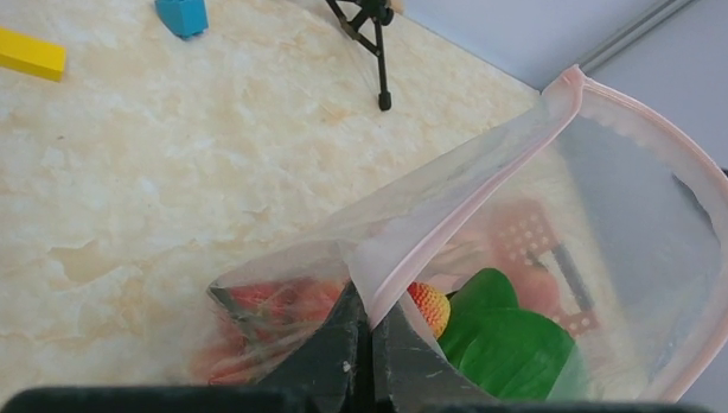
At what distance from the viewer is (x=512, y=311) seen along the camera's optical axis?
0.227 m

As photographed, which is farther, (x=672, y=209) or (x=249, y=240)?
(x=249, y=240)

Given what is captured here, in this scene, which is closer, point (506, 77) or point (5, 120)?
point (5, 120)

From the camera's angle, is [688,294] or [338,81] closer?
[688,294]

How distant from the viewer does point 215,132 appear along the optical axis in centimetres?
46.0

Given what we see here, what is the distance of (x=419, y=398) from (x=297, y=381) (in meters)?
0.020

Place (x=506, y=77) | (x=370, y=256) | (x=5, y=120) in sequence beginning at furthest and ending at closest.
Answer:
(x=506, y=77)
(x=5, y=120)
(x=370, y=256)

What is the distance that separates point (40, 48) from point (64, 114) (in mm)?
51

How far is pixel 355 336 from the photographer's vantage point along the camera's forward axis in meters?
0.101

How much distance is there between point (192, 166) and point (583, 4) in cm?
74.4

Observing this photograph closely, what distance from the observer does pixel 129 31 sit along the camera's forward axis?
454mm

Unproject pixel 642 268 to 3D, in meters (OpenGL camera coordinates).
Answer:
(0.119, -0.027, -0.215)

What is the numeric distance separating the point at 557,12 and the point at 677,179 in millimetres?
774

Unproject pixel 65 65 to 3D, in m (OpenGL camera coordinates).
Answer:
(-0.230, 0.108, -0.400)

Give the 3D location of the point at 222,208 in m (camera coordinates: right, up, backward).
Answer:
(-0.118, -0.002, -0.427)

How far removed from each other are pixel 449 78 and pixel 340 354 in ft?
2.472

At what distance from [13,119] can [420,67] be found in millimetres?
532

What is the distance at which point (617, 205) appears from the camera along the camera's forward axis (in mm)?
217

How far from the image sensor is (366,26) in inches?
27.84

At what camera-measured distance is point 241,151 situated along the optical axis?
46.9 centimetres

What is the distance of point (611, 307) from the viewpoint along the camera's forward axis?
22.2 centimetres

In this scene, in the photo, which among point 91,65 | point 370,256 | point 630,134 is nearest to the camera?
point 370,256

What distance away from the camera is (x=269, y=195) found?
1.528 ft
